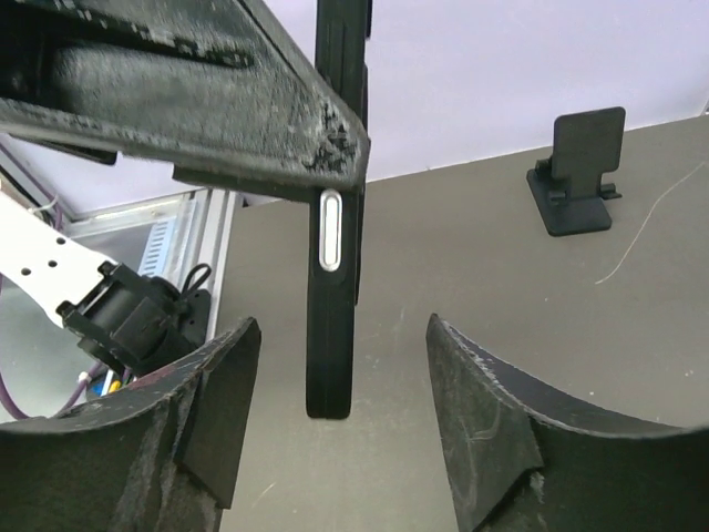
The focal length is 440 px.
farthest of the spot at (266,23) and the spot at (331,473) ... the spot at (331,473)
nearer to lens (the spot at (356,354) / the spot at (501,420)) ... the spot at (501,420)
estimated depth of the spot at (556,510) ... 6 cm
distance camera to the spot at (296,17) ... 51 cm
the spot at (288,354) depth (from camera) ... 48 cm
